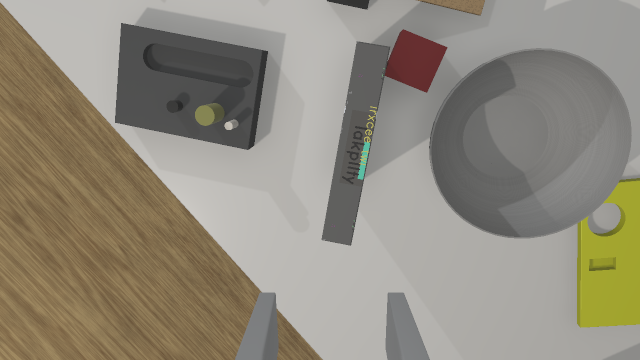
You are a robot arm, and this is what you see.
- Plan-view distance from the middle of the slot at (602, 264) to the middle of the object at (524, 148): 18 centimetres
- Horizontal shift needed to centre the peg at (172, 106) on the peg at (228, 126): 6 centimetres
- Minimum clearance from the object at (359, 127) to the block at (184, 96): 10 centimetres
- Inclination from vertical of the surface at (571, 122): 45 degrees
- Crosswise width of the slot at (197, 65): 3 centimetres
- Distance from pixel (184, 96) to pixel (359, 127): 24 centimetres
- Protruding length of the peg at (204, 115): 3 centimetres
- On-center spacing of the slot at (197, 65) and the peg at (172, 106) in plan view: 5 centimetres
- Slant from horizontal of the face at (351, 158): 0 degrees
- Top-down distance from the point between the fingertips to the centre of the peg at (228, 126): 13 centimetres
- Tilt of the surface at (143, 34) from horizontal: 0 degrees
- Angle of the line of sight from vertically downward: 15 degrees
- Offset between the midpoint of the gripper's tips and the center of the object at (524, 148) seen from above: 15 centimetres
